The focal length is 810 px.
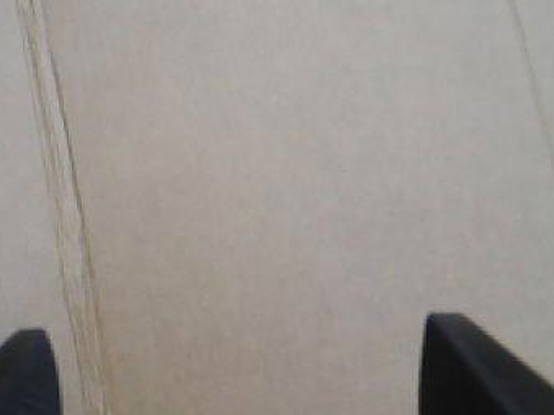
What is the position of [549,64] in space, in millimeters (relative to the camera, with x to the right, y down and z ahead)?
(108, -57, 328)

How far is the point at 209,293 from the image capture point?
29.9 cm

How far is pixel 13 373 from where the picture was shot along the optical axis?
0.325 feet

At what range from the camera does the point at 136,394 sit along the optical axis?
291mm

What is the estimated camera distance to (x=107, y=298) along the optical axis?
29.4cm

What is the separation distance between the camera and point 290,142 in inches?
12.20

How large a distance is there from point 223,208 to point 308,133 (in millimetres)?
44

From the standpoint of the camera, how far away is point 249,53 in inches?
12.34

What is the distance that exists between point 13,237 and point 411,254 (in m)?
0.148

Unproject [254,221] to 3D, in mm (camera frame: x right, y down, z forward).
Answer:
(-9, 5, 304)

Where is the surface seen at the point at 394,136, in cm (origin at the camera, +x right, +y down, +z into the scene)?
(4.6, -2.8, 31.6)

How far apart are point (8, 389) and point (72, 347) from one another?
201 millimetres

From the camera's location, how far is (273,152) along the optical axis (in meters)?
0.309

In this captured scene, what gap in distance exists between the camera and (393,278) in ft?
1.010

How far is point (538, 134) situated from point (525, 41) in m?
0.038

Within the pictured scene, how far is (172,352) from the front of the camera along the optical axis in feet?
0.965

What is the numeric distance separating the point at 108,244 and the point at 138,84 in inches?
2.47
